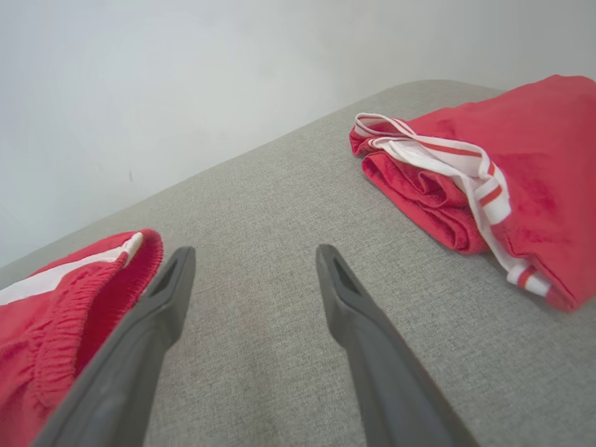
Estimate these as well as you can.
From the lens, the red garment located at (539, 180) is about 16.6 cm away.
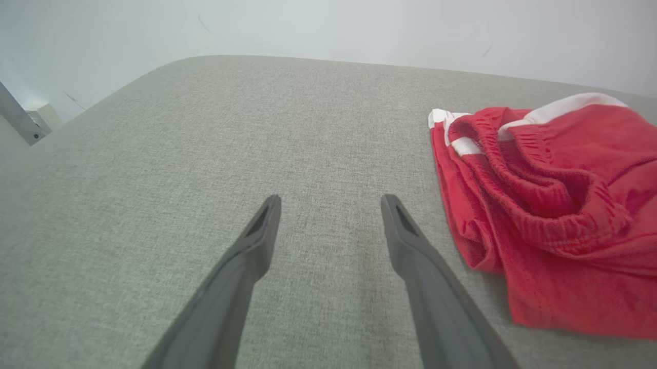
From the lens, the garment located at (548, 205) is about 12.7 cm away.
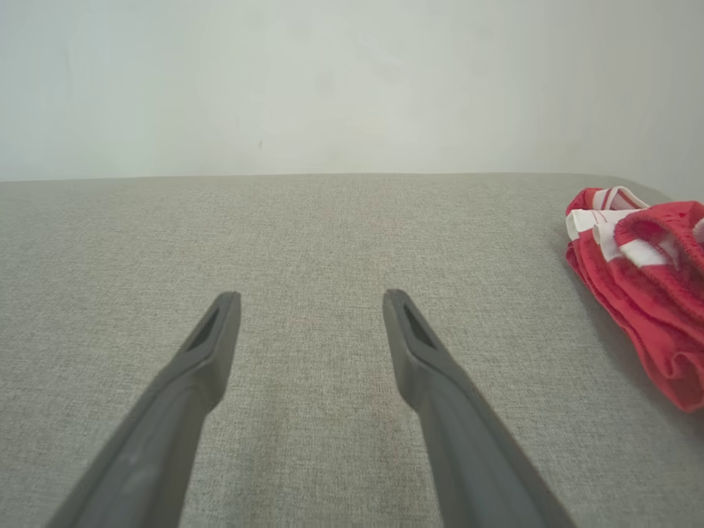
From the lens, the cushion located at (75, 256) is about 25.5 cm away.
